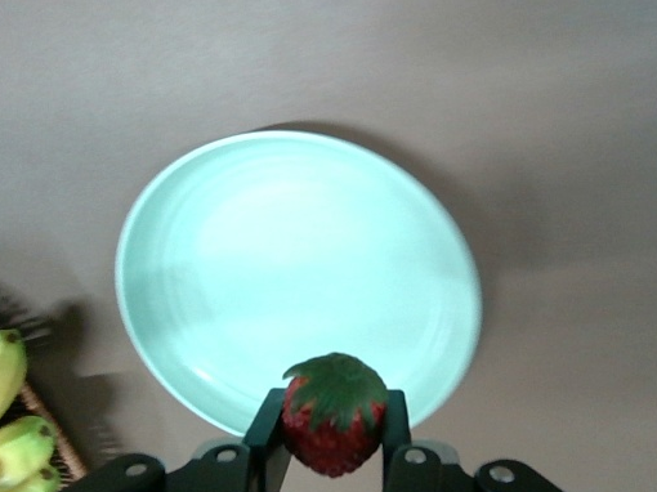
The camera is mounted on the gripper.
* **required jaw opening for the strawberry:** 2.8 cm
